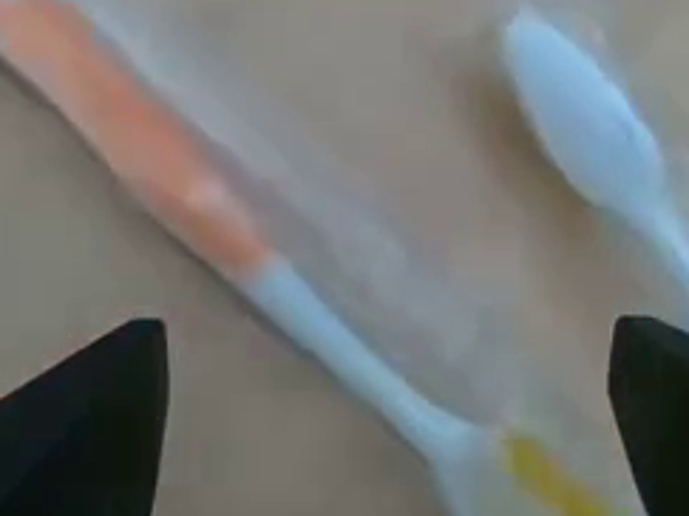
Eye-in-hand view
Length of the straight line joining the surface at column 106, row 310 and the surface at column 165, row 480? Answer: 24 mm
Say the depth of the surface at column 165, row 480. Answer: 121 mm
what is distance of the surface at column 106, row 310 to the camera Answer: 124 mm
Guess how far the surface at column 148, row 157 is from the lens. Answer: 130 mm
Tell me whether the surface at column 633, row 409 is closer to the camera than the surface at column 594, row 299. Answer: Yes
